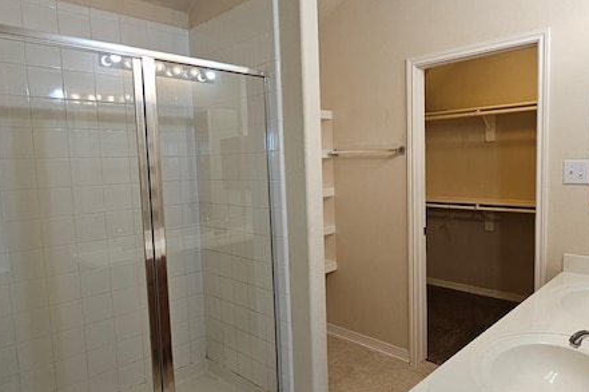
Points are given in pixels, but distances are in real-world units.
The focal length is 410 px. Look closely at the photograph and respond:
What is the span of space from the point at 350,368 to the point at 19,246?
7.01ft

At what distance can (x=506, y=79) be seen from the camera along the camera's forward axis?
3.70 metres

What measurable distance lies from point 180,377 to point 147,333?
349 mm

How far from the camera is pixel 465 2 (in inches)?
94.4

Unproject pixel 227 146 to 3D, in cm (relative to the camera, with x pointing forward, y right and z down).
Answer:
(239, -40, -29)

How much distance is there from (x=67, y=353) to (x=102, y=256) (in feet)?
1.82

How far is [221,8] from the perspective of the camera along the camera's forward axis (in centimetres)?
234

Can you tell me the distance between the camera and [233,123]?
91.9 inches

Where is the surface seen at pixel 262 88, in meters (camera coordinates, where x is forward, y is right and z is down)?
(2.12, -0.17, -0.56)

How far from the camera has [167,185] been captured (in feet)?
8.01

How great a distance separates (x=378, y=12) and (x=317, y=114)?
117 centimetres

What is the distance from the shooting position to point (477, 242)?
415 centimetres

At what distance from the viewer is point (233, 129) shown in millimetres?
2341

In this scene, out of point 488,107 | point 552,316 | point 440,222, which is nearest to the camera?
point 552,316

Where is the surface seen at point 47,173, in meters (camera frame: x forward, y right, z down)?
(2.03, -1.30, -0.12)

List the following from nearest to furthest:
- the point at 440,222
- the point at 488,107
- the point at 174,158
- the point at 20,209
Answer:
the point at 20,209 < the point at 174,158 < the point at 488,107 < the point at 440,222

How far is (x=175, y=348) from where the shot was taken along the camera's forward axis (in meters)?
2.57

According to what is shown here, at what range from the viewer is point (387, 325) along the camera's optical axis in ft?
9.55

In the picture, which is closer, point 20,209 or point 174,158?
point 20,209

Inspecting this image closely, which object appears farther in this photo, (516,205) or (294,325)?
(516,205)

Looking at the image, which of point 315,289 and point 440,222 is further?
point 440,222

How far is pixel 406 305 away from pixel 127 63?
226 cm

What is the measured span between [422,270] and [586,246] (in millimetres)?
893
